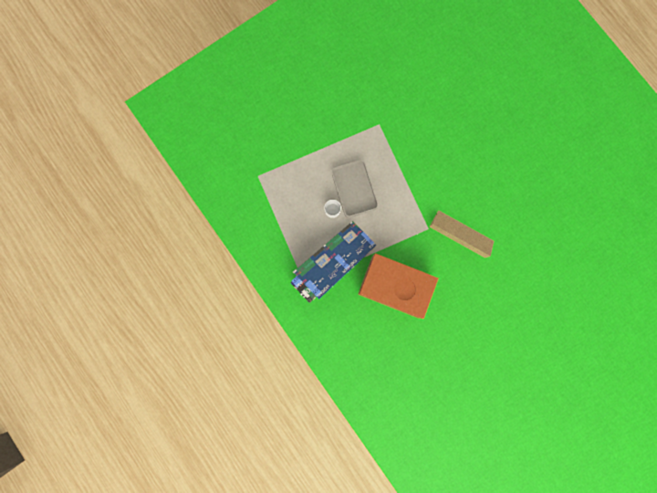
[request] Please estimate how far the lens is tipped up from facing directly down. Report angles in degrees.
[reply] 7
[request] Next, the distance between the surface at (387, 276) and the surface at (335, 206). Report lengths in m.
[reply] 0.202
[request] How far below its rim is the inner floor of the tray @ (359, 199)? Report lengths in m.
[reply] 0.014
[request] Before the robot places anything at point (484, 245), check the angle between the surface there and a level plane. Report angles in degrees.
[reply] 39
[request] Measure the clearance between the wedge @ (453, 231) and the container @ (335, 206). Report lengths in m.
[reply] 0.201
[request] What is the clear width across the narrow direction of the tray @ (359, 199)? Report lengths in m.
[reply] 0.074
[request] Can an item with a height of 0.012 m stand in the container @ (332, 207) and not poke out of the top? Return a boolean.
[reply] True
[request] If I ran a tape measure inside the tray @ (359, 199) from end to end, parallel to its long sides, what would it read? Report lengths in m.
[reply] 0.113
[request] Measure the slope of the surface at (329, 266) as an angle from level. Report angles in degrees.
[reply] 27
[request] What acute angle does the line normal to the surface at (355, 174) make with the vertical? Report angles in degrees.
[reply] 0
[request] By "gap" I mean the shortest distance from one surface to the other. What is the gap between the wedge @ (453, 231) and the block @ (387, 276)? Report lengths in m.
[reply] 0.102
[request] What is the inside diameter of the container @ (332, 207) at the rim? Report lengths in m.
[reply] 0.034
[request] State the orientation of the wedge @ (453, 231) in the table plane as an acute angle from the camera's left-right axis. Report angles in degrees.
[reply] 30
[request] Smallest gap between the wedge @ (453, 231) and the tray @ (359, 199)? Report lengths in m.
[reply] 0.123
